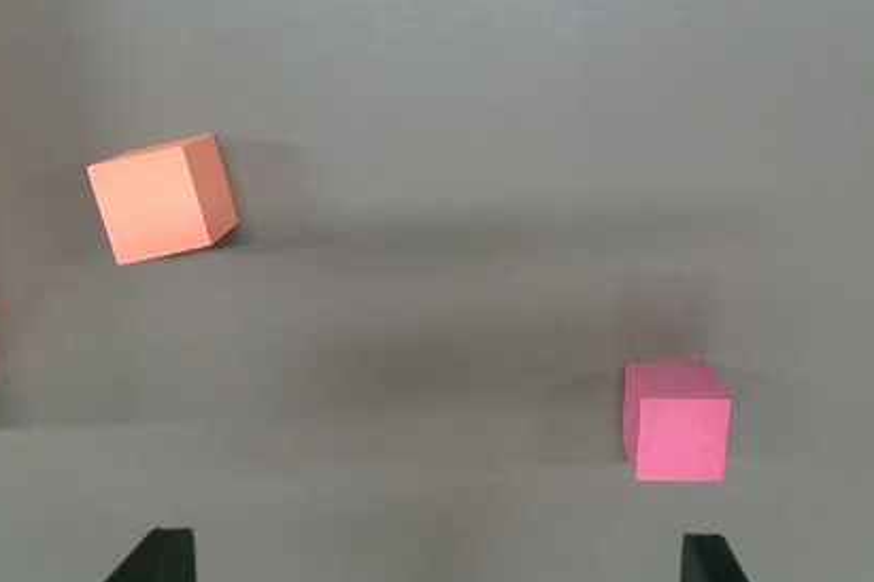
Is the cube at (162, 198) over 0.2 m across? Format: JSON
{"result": false}
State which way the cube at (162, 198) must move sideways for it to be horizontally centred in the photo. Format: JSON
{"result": "right"}
